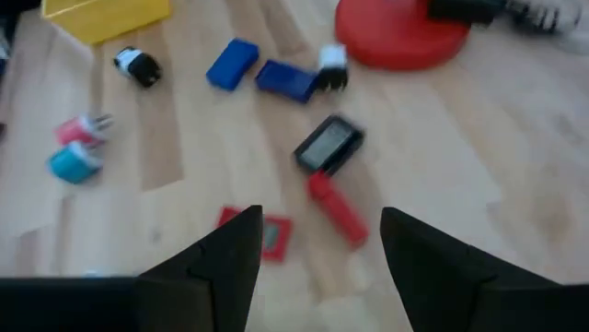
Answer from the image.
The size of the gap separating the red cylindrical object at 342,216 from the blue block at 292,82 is 9.6 cm.
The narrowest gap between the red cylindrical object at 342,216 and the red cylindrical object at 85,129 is 23.4 cm.
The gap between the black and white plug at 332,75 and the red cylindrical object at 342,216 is 11.1 cm.
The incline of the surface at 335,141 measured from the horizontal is 3 degrees.
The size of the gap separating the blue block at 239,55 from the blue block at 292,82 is 2.1 cm.
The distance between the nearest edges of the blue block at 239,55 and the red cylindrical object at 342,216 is 15.3 cm.
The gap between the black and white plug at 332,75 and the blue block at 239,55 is 7.5 cm.
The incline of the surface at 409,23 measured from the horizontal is 2 degrees.
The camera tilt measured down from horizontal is 61 degrees.
